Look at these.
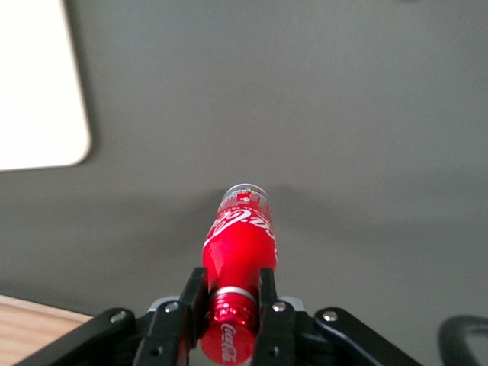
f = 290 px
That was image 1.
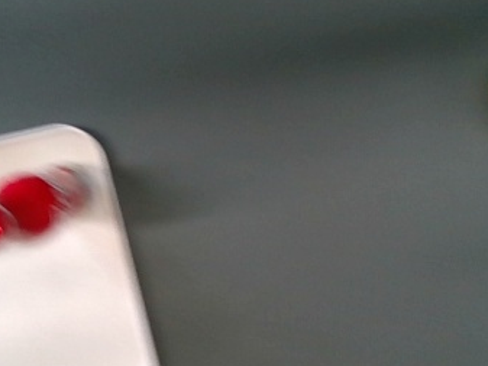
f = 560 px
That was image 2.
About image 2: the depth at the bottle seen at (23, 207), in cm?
36.9 centimetres
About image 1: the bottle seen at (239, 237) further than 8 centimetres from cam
Yes
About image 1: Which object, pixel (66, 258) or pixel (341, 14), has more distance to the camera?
Pixel (66, 258)
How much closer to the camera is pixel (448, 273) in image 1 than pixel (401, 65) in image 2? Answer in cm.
10.2 centimetres
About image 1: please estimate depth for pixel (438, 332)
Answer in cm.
41.7 centimetres
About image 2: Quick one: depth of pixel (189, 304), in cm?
50.7 centimetres
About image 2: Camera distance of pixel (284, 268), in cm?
50.8 centimetres
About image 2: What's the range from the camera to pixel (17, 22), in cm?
48.3 centimetres
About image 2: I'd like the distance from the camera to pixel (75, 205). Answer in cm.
49.3 centimetres
